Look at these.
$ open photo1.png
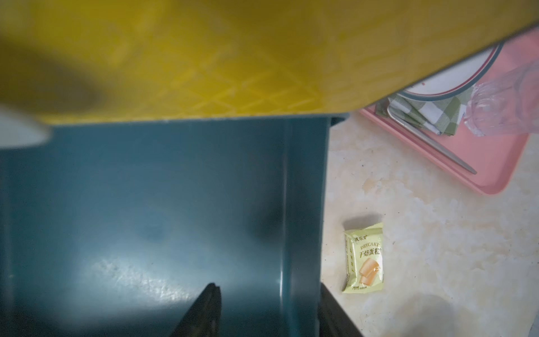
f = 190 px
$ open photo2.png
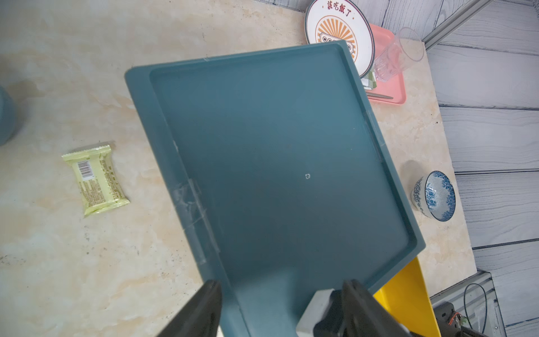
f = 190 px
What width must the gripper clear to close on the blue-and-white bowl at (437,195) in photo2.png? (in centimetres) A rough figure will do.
12 cm or so.
